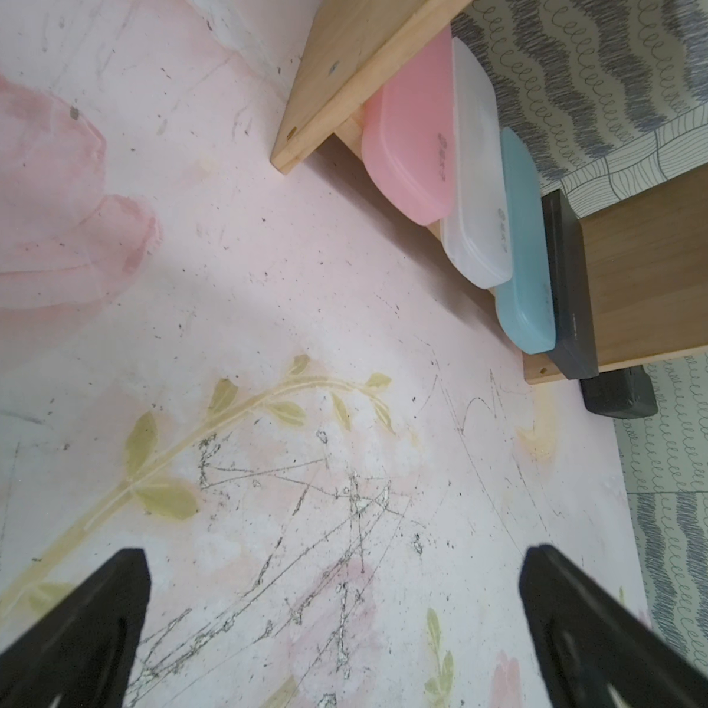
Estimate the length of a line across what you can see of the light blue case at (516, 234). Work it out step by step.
Real size: about 21.3 cm
Endpoints: (505, 128), (530, 353)
Size in the image = sqrt((530 - 505)^2 + (353 - 128)^2) = 226 px
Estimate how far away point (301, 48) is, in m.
0.333
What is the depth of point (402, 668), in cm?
24.9
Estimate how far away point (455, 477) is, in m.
0.335
